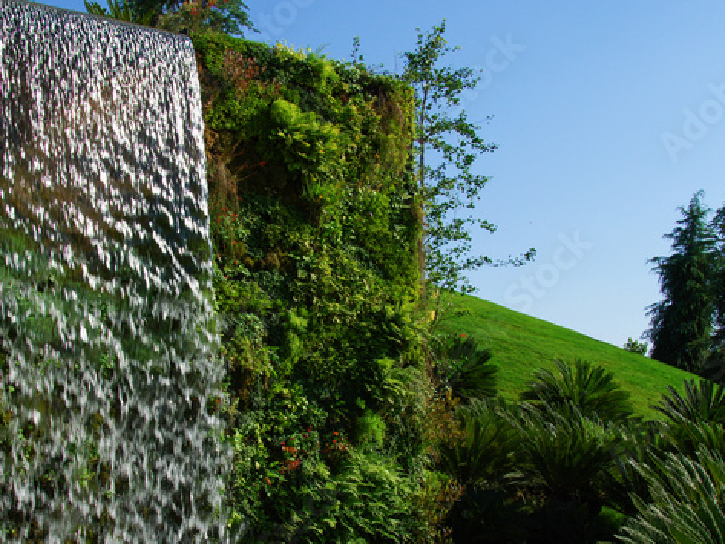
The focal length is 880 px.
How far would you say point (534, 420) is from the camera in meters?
11.3

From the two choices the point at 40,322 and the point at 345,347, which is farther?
the point at 345,347

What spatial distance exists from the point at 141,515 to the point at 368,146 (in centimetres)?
535

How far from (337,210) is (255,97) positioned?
1576 millimetres

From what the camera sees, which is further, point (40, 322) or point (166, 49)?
point (166, 49)

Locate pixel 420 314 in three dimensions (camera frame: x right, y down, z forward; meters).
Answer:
(0.71, 0.54, 10.91)

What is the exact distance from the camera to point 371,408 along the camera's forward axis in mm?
9834

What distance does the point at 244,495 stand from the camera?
28.1 feet

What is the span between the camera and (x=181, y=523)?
8.30m

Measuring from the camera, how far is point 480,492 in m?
10.2

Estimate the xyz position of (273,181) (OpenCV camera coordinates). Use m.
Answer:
(-1.02, -1.01, 10.13)

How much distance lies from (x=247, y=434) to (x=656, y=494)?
4.32 meters

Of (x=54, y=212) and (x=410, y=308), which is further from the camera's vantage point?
(x=410, y=308)

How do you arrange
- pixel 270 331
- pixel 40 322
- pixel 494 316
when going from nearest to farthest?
pixel 40 322 < pixel 270 331 < pixel 494 316

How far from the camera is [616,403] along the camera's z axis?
42.9 feet

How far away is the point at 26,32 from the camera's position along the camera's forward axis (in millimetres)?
8781

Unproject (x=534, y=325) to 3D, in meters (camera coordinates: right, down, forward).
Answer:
(5.39, 1.73, 28.07)

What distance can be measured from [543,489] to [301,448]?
3274mm

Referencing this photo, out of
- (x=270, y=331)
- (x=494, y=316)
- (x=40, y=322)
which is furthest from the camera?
(x=494, y=316)

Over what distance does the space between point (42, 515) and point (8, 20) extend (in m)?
4.73

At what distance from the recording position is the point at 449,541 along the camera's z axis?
9.46 m

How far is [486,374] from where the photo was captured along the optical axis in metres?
14.4

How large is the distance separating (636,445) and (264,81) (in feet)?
18.9
